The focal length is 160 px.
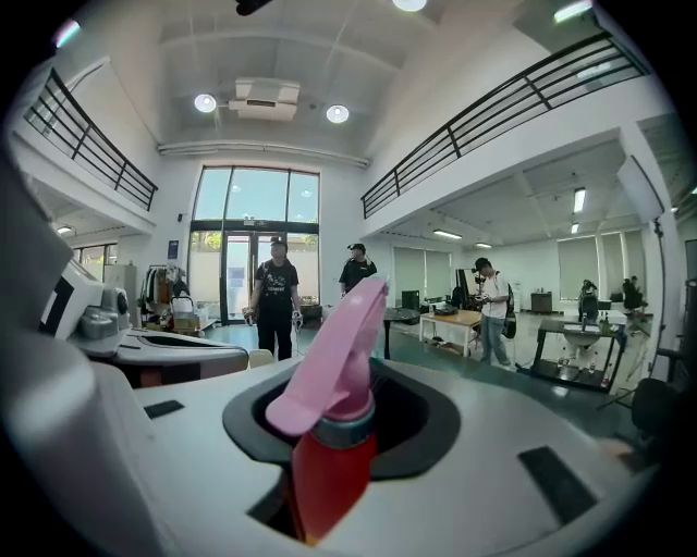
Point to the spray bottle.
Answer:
(339, 360)

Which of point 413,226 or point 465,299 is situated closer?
point 413,226

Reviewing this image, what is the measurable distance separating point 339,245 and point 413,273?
8.326 ft

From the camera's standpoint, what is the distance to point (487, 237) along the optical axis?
4.022 metres

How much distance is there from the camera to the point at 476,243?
4.430 meters

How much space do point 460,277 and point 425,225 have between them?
334.6 centimetres

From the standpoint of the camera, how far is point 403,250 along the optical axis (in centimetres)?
481.1

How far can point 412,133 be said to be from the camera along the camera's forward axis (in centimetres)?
241.8

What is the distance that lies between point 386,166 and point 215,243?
4.217m

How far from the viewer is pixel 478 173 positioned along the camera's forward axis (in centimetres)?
139.8

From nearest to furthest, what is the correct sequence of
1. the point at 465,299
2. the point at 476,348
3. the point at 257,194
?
the point at 476,348
the point at 257,194
the point at 465,299

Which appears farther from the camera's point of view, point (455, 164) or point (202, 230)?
point (202, 230)

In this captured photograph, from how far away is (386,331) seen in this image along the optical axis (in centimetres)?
174.6

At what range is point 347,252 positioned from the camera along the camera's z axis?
4.043m

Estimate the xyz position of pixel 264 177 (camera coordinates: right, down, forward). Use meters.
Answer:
(-2.095, -2.473, 3.508)

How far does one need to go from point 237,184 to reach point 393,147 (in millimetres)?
3701

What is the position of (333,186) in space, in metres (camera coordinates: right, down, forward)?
(-0.367, -2.327, 3.942)

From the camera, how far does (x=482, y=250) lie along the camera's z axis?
16.141 feet
